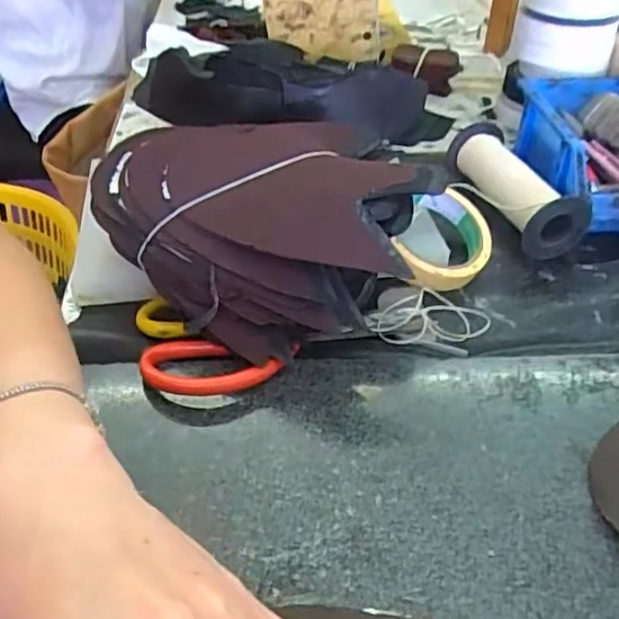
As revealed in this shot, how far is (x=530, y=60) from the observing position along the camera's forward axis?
0.761 metres

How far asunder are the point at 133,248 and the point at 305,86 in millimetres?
316

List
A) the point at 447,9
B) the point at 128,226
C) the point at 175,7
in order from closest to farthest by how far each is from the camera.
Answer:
the point at 128,226, the point at 175,7, the point at 447,9

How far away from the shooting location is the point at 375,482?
0.361 meters

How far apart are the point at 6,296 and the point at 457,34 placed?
3.130 ft

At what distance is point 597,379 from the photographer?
1.396 feet

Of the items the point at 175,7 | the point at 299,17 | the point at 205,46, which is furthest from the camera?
the point at 175,7

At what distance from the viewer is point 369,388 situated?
0.417 m

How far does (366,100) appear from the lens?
0.700 metres

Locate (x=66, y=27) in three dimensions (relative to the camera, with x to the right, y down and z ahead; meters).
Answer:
(-0.429, -0.499, 1.138)

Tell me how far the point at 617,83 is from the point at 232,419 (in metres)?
0.555

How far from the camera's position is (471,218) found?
558 mm

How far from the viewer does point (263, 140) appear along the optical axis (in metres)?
0.511

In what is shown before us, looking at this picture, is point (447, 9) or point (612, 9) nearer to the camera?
point (612, 9)

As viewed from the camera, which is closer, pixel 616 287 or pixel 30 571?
pixel 30 571

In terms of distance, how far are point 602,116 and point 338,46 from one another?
1.121 ft

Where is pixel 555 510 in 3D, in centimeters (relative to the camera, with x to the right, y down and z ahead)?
(13.1, 10.7, 35.2)

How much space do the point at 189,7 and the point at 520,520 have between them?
3.320ft

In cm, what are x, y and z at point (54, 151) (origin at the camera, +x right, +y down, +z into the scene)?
(-33.7, -20.9, 85.4)

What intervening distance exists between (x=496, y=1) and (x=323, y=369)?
2.495 feet

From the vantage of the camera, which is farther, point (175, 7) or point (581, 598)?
point (175, 7)

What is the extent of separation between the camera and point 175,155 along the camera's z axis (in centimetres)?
48.6

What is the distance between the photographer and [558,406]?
408 mm
